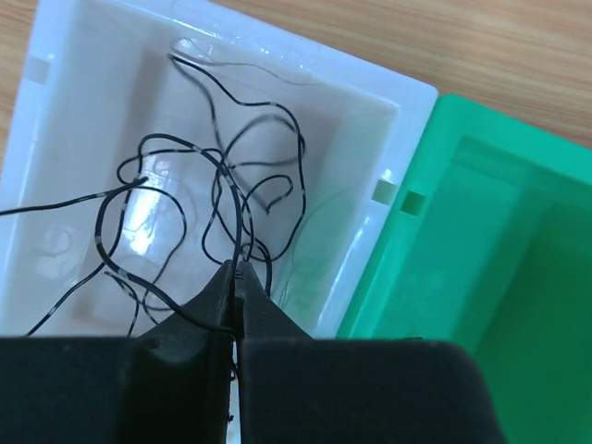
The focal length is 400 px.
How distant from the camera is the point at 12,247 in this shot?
4.67 inches

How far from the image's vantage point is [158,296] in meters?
0.203

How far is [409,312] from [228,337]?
6.55 inches

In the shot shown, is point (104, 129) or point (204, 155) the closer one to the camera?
point (104, 129)

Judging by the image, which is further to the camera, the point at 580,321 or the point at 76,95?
the point at 580,321

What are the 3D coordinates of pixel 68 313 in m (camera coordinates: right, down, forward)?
(-0.120, 0.048, 0.198)

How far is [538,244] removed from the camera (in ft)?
0.744

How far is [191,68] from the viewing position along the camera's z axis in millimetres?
182

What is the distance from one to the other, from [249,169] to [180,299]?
0.078 m

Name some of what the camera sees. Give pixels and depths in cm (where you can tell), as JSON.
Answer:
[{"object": "white plastic bin", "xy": [42, 102], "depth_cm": 11.1}, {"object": "thin black cable", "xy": [216, 198]}, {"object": "green plastic bin", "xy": [458, 120], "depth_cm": 12.8}]

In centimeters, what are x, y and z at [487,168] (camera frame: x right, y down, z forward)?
(9.0, -2.5, 19.8)

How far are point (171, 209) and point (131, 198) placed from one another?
2.1cm

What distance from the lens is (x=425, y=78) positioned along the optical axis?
0.202 m

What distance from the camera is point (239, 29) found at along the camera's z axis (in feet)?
0.375

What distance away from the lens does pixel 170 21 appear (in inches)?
4.40

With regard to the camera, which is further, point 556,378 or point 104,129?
point 556,378

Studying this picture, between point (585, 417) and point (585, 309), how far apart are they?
0.048 m

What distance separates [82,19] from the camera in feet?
0.364
